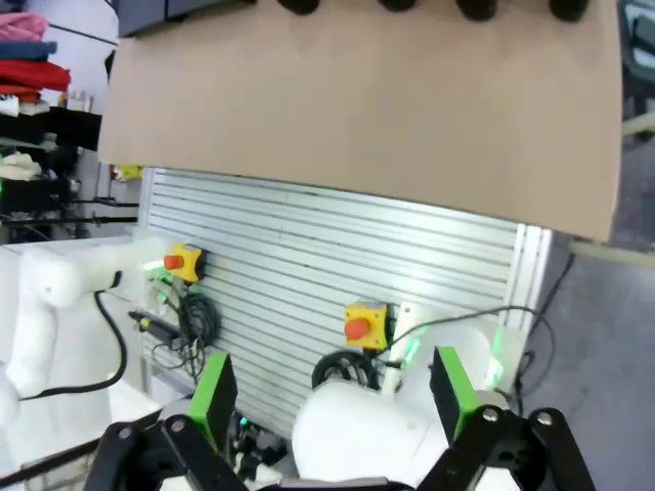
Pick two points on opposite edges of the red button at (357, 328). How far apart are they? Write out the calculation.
Physical size ≈ 4.7 cm
Endpoints: (345, 333), (370, 324)
Size in the image = √((370 - 345)² + (333 - 324)²) = 27 px
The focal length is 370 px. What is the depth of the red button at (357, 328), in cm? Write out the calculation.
Depth = focal length × physical size / size in the image = 370 × 4.7 / 27 = 64.4 cm
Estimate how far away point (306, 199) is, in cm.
77.4
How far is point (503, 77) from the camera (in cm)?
46.0
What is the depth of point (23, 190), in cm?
214.0
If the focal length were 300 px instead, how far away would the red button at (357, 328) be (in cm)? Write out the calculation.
Depth = focal length × physical size / size in the image = 300 × 4.7 / 27 = 52.2 cm
